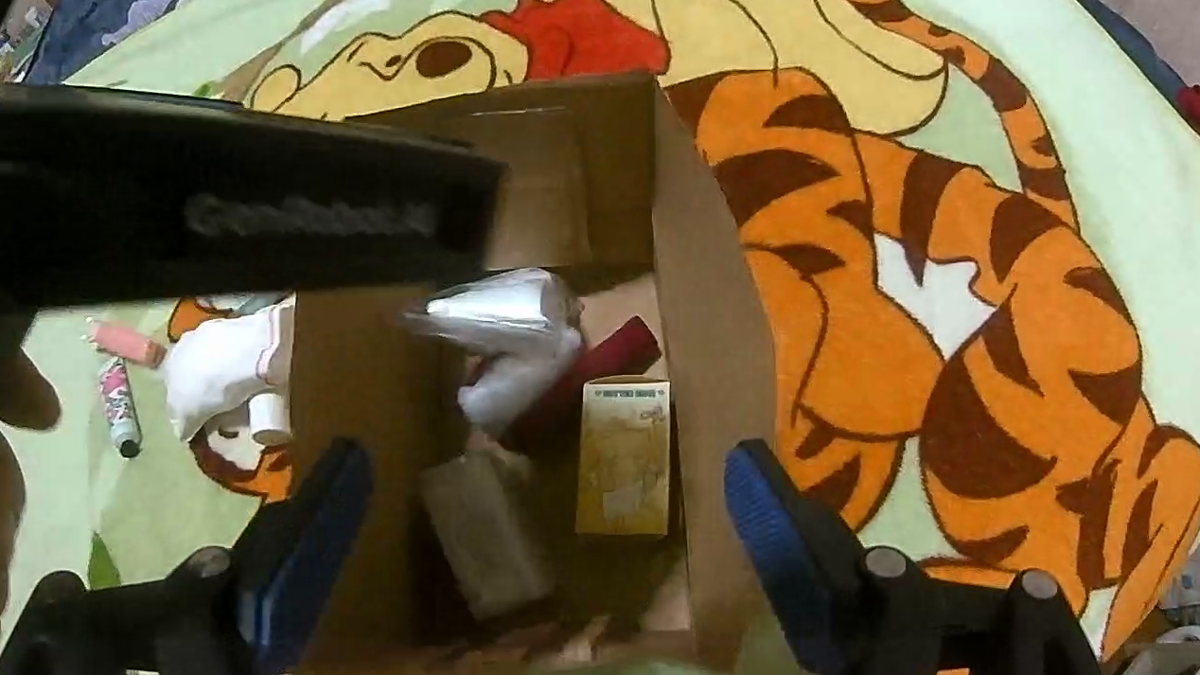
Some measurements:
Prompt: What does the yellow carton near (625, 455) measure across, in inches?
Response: 1.8 in

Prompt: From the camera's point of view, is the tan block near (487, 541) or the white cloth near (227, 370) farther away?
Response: the white cloth

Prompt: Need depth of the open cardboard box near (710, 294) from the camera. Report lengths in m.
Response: 0.226 m

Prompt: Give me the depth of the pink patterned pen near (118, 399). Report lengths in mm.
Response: 386 mm

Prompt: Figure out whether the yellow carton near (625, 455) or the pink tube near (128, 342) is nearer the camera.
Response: the yellow carton

